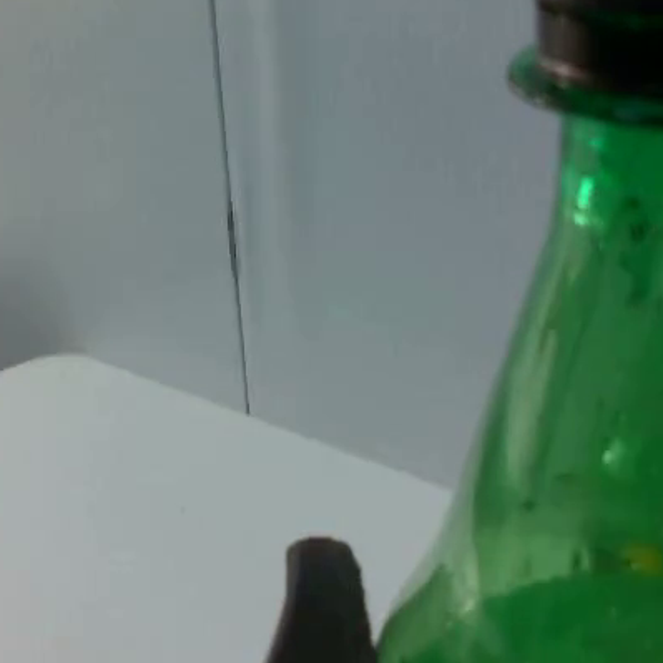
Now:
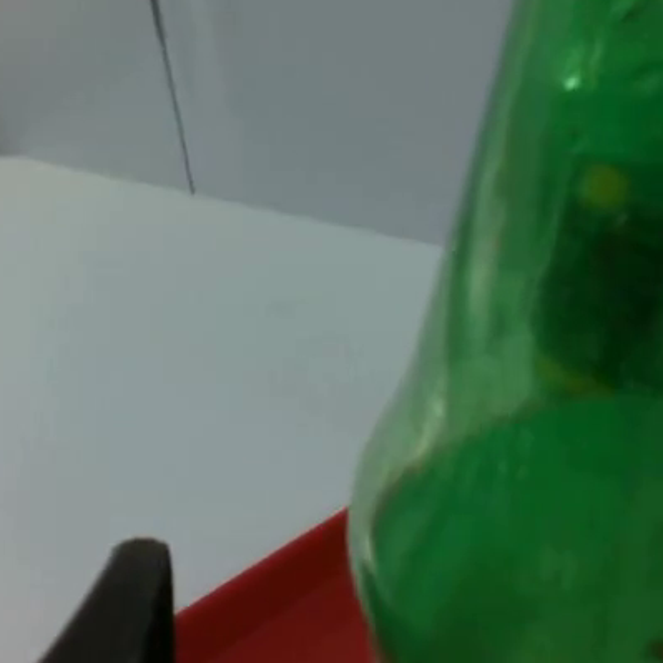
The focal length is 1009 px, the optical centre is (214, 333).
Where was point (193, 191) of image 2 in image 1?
[249, 411]
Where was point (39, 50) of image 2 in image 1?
[118, 266]
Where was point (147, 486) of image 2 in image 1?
out of view
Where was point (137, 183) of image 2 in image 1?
[196, 395]
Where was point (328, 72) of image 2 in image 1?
[386, 326]
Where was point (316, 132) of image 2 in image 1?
[371, 375]
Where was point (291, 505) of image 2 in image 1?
out of view
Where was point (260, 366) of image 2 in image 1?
hidden
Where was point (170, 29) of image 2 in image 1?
[243, 267]
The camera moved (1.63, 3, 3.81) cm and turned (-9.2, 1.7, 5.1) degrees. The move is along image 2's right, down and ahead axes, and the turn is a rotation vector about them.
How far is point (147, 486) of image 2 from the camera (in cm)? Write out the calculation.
Same point in image 1: out of view, so can't triangulate
Depth by eye ≈ 37.9 cm
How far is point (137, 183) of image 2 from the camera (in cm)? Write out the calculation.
Same point in image 1: (196, 395)
Lens distortion: small
Corrected for the turn = (196, 395) rotated by (9.2, -1.7, -5.1) degrees = (164, 235)
Parallax in y = 235 − 183 = 52 px
Pixels from centre = 235 − 333 = -98 px
Depth = (focal length × move down − pixels from centre × move ahead) / parallax = (1009 × 3 − (-98) × 3.81) / 52 = (3027 − (-373.38)) / 52 = 3400.38 / 52 = 65.4 cm
